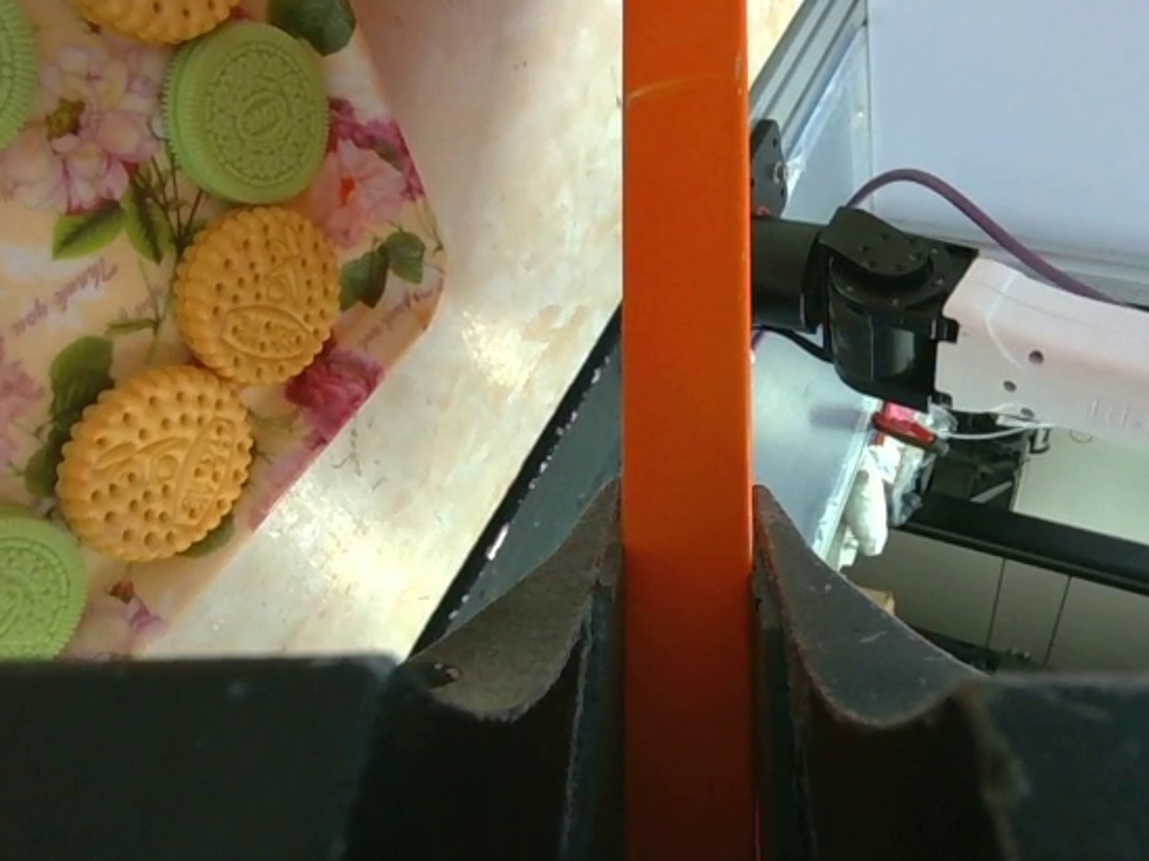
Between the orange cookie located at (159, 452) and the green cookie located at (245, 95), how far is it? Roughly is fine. 9 cm
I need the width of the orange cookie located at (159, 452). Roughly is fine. 4 cm
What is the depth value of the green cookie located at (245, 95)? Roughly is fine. 22 cm
